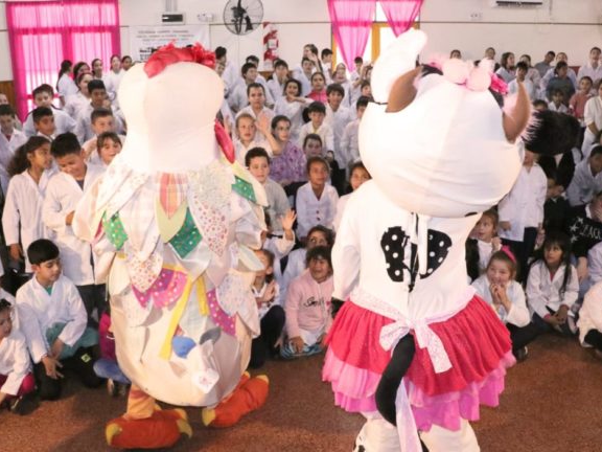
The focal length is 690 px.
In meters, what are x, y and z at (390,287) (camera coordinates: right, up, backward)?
(0.26, -0.18, -2.02)

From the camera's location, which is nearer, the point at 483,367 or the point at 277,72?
the point at 483,367

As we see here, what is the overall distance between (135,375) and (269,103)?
4.90 m

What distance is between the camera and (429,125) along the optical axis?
5.77ft

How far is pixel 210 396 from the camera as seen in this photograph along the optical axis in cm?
239

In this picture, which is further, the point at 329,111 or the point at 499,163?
the point at 329,111

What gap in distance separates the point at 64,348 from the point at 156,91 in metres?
1.59

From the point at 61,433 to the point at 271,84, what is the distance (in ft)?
19.5

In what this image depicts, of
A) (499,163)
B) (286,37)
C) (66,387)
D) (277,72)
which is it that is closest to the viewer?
(499,163)

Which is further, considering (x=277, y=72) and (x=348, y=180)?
(x=277, y=72)

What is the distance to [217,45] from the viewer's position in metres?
10.5

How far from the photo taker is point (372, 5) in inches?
437

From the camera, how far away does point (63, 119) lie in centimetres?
577

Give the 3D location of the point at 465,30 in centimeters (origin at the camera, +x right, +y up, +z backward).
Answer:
(273, 323, -1136)

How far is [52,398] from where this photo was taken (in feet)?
9.93

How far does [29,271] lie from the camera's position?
3.69m

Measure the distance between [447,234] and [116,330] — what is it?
4.10ft

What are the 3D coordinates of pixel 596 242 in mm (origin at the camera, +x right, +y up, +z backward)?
(1849, -101, -4299)

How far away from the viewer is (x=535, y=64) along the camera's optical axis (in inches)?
447

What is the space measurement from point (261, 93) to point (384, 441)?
4.12 m

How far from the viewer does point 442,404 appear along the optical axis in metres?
2.01

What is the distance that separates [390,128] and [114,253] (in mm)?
1123

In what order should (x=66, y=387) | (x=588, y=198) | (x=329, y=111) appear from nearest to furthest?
(x=66, y=387) → (x=588, y=198) → (x=329, y=111)
